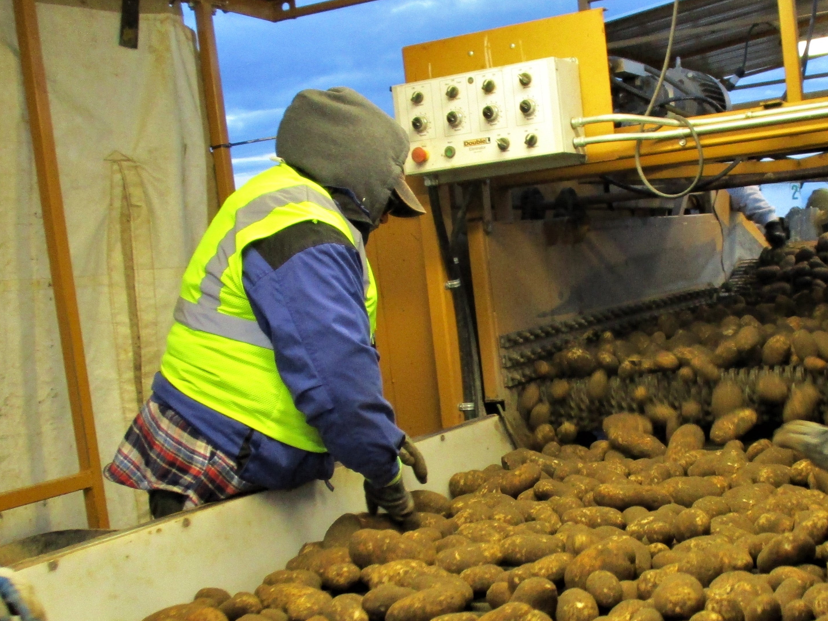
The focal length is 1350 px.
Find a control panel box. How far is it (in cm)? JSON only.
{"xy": [491, 119], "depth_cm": 333.3}
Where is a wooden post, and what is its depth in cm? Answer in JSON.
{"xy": [56, 240], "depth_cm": 393.5}
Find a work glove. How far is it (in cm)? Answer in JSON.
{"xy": [0, 594], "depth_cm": 227.0}
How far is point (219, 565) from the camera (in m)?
2.68
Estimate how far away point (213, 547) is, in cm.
266.9
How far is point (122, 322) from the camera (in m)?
4.32
